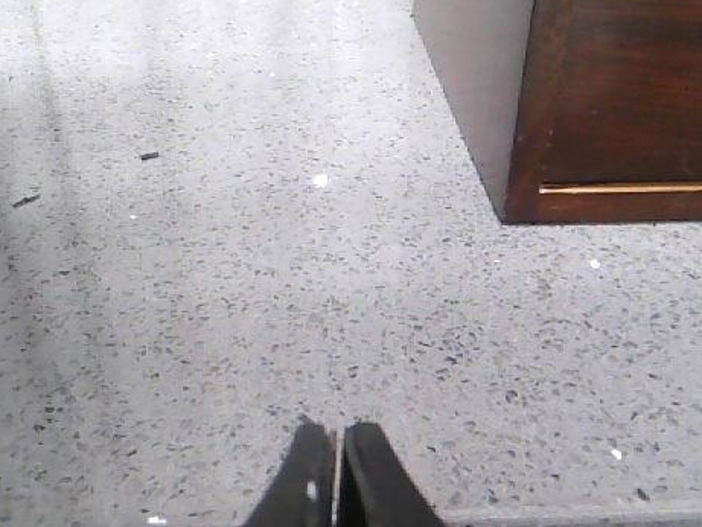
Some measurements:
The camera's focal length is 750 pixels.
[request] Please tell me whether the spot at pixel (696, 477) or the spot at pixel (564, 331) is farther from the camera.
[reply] the spot at pixel (564, 331)
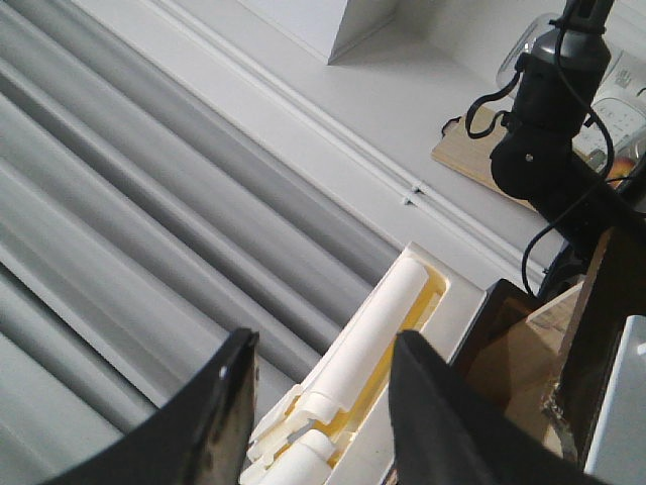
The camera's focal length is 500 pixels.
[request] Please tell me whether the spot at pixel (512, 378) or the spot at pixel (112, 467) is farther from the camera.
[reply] the spot at pixel (512, 378)
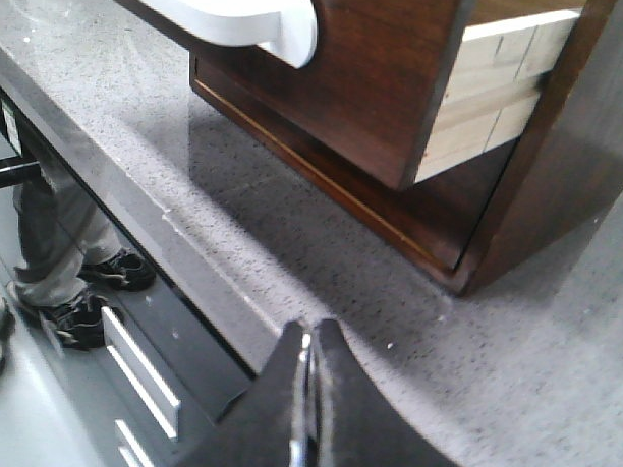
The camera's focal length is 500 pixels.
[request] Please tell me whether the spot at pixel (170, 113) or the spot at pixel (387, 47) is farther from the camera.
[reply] the spot at pixel (170, 113)
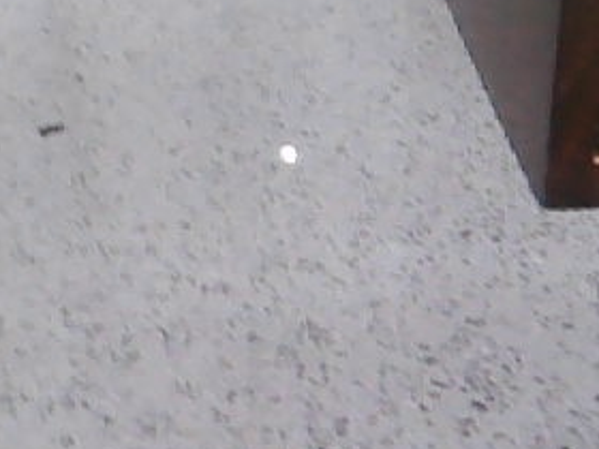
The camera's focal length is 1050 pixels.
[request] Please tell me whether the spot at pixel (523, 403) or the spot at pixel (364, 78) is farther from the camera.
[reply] the spot at pixel (364, 78)
